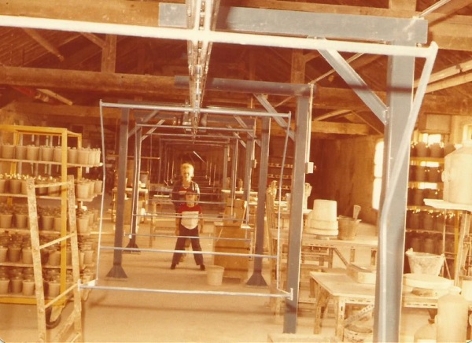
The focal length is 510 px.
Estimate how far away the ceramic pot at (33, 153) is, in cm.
630.5
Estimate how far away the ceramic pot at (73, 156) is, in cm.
648.8
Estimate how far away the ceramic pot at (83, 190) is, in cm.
657.4
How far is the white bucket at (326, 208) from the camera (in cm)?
483.6
